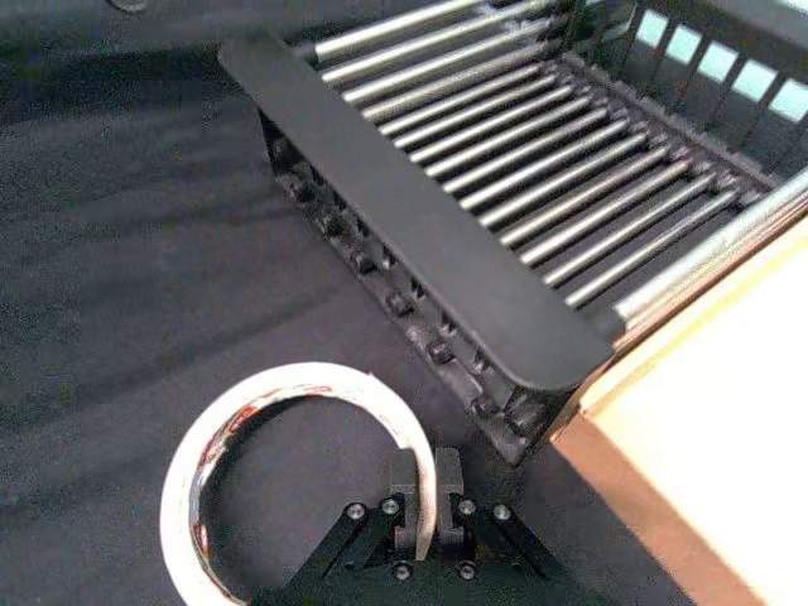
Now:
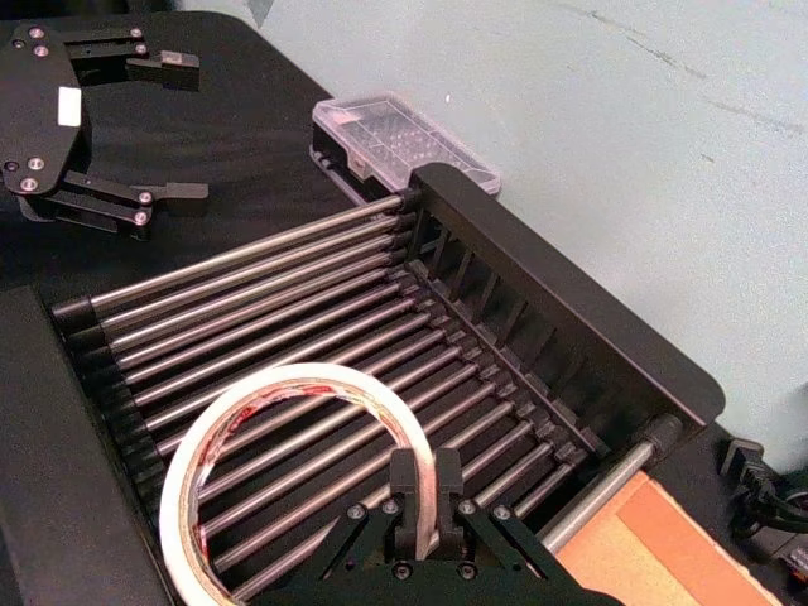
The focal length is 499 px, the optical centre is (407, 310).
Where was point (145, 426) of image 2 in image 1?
hidden
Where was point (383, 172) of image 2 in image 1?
out of view
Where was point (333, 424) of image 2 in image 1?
[519, 179]
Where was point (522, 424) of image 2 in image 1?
[695, 181]
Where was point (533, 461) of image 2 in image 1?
[716, 205]
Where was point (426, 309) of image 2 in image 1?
[584, 94]
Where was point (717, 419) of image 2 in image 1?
out of view
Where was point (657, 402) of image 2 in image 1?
out of view
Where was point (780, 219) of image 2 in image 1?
out of view
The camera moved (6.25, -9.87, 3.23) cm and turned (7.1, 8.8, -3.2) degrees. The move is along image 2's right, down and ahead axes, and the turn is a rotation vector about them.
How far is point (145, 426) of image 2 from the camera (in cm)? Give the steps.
Match in image 1: hidden, so can't triangulate
Estimated depth ≈ 24.7 cm
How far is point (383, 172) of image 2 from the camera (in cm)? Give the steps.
Match in image 1: out of view, so can't triangulate
Estimated depth ≈ 38.3 cm
